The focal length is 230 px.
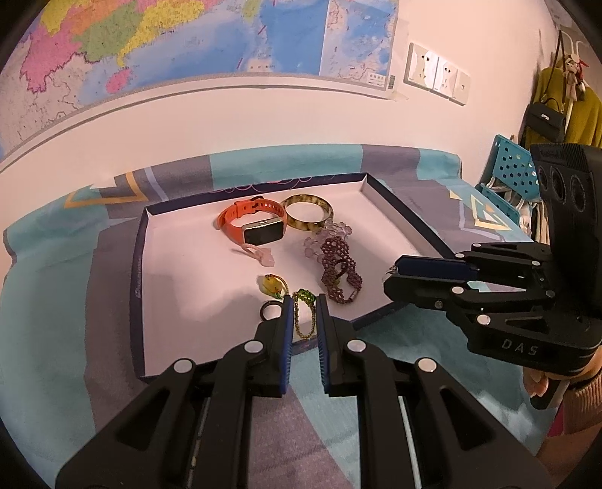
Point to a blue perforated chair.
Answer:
[516,177]

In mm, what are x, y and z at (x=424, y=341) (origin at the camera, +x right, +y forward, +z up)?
(107, 170, -87)

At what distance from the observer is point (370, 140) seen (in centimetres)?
38.9

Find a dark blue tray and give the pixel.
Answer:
(138, 263)

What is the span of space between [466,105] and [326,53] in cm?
43.7

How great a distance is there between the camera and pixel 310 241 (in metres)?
0.235

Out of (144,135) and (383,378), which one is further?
(144,135)

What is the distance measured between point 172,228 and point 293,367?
19.3 cm

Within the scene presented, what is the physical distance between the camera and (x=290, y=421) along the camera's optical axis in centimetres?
12.0

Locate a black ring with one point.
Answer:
(269, 310)

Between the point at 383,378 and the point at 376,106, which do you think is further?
the point at 376,106

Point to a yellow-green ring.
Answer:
(272, 284)

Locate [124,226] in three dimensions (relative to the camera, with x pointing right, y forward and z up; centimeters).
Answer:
(-22.1, 22.5, 2.1)

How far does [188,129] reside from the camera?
0.254 m

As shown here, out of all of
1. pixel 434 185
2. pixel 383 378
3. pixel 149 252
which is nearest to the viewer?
pixel 383 378

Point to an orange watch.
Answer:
(253,222)

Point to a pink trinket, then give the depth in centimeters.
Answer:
[260, 254], 21.6 centimeters

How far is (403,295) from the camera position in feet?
0.443

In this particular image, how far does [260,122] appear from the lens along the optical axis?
0.961 feet

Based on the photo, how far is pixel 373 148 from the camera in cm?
38.8

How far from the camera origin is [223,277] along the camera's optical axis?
0.197 m

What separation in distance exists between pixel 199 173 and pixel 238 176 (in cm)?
5.6

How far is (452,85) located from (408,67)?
0.164 meters
